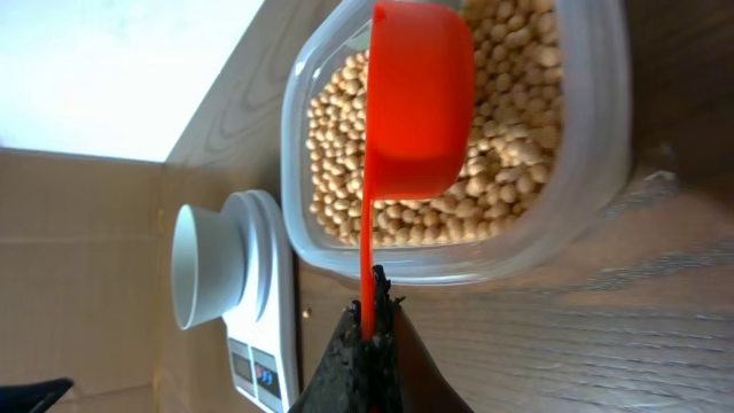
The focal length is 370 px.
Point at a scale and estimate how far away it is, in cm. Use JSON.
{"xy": [241, 275], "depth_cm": 34.7}
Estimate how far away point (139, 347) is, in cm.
98.8
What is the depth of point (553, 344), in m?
0.156
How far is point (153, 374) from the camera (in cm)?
99.5
